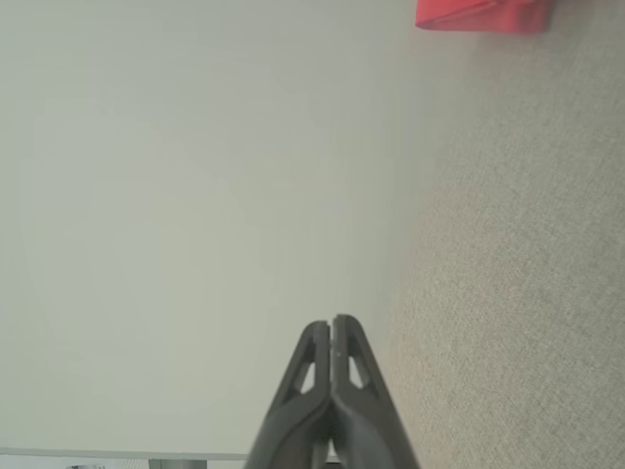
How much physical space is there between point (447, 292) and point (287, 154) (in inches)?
18.18

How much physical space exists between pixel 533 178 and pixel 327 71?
1.667 feet

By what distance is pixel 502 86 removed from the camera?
27.1 centimetres

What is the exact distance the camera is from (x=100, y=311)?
2.611 ft

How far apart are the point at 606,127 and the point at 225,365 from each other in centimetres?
77.4

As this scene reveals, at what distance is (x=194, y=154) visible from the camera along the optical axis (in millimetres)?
717

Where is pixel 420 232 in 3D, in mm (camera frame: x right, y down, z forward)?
(90, -1, 381)

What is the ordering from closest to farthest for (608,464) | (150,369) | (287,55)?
1. (608,464)
2. (287,55)
3. (150,369)

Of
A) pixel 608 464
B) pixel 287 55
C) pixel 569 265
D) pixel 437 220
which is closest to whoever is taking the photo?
pixel 608 464

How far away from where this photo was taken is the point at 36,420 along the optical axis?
0.866m

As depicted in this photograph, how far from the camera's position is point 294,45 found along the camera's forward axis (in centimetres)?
67.2

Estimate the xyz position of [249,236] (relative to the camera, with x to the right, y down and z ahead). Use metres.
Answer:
(-0.105, 0.005, 0.760)

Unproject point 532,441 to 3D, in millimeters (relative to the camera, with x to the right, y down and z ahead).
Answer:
(99, 93, 192)

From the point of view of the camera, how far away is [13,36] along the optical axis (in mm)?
663

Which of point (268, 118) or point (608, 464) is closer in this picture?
point (608, 464)

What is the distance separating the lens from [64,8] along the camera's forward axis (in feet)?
2.144

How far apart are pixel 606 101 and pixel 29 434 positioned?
3.518 ft

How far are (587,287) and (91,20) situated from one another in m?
0.702

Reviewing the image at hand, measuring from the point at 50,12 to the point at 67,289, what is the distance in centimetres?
41.5

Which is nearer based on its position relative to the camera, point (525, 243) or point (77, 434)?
point (525, 243)

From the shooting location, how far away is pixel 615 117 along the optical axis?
0.177 metres

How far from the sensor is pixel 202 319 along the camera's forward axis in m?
0.808
